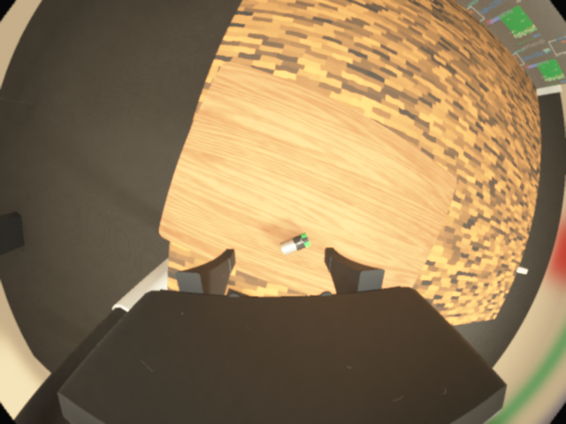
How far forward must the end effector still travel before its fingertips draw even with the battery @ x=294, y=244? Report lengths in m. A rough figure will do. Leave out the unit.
0.21

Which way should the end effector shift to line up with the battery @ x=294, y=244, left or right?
right

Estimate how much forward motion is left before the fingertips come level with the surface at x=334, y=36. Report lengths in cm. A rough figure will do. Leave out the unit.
25

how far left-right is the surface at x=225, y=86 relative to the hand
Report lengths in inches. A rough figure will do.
left by 4

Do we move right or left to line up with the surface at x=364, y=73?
right

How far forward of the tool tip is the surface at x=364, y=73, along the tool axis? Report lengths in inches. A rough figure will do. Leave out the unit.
10

